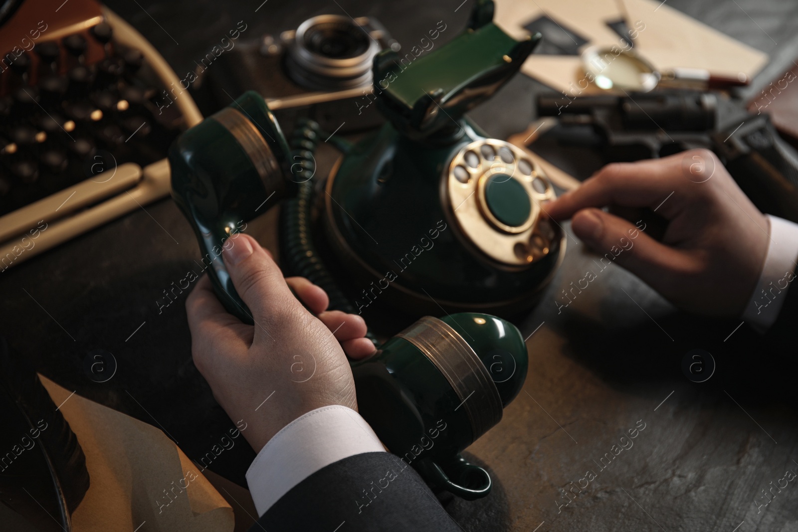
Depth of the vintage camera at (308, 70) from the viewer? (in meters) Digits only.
0.559
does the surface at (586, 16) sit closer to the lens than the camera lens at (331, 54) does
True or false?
false
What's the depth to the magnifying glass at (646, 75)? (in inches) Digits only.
25.7
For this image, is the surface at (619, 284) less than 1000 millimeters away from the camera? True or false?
true
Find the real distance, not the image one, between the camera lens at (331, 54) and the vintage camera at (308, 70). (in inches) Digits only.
1.0
